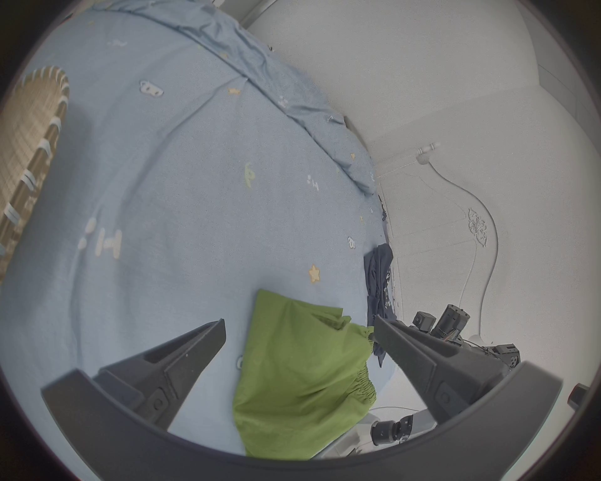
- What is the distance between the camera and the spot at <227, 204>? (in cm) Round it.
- That's 22 centimeters.
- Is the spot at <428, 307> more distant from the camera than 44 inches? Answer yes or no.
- no
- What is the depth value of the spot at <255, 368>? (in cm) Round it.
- I'd estimate 17 centimeters.
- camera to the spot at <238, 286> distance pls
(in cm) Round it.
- 20 centimeters from the camera.
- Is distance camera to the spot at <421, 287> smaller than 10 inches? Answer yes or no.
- no
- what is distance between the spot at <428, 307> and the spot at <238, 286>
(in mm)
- Somewhere around 932 millimeters.
